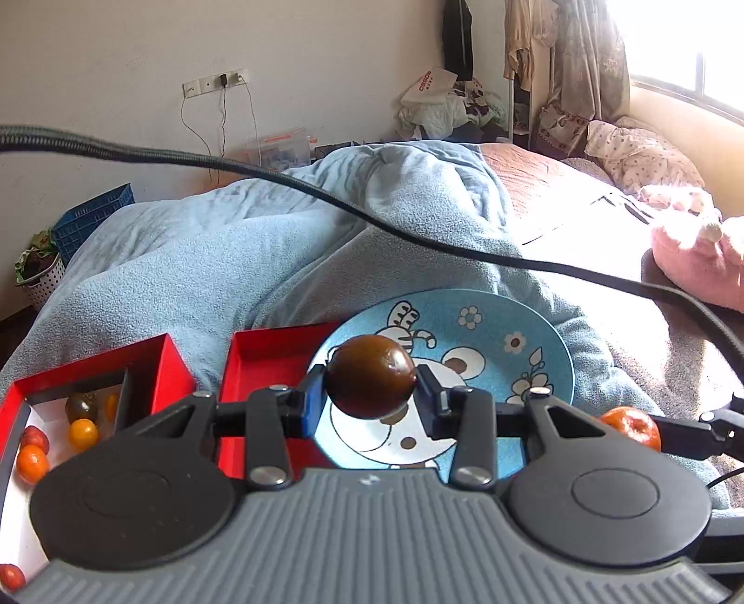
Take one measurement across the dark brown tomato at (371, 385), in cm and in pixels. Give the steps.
Physical span ≈ 3.5 cm
Endpoints: (371, 334), (371, 419)
Apparent span = 419 - 334 = 85 px
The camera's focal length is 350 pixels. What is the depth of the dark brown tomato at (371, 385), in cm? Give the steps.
Distance = focal length × physical span / apparent span = 350 × 3.5 / 85 = 14.4 cm
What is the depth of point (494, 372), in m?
0.266
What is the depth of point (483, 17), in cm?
156.5
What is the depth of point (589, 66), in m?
1.315
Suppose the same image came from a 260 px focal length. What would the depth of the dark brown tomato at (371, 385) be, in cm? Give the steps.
Distance = focal length × physical span / apparent span = 260 × 3.5 / 85 = 10.7 cm
